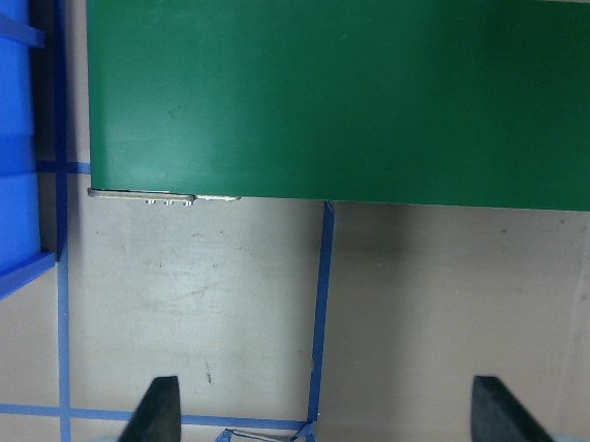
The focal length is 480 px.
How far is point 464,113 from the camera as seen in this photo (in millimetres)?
352

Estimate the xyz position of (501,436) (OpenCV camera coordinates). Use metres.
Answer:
(0.054, 0.056, 0.126)

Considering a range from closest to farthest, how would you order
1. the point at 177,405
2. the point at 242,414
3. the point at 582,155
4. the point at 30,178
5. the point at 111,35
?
the point at 177,405
the point at 111,35
the point at 582,155
the point at 30,178
the point at 242,414

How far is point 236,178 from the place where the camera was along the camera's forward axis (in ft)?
1.17

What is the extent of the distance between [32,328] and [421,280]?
366 millimetres

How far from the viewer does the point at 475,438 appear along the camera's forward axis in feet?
0.47

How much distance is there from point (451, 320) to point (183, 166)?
284 mm

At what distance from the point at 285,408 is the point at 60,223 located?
0.898 feet

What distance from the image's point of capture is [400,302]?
0.45m

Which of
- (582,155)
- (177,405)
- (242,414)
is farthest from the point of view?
(242,414)

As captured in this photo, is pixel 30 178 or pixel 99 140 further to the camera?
pixel 30 178

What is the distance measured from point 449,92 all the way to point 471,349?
0.25 m

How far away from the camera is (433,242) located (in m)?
0.44

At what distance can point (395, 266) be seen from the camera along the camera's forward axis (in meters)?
0.44

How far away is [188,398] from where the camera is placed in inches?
18.32

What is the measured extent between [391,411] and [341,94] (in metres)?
0.31

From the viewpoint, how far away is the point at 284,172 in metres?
0.36

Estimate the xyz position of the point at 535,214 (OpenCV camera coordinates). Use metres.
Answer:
(0.219, -0.006, 0.436)

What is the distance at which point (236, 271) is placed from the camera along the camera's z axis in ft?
1.45

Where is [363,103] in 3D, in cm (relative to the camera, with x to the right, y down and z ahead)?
(5.0, -8.6, 34.9)

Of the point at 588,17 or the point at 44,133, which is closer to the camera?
the point at 588,17

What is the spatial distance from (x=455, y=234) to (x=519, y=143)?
110 millimetres

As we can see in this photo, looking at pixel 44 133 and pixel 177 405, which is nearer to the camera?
pixel 177 405
